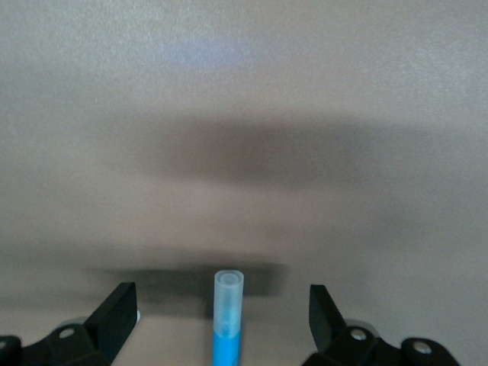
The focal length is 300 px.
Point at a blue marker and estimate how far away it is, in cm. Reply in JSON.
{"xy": [229, 281], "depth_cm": 15.6}
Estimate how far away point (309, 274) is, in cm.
16.4
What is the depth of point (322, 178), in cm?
14.7
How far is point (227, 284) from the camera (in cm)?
15.5
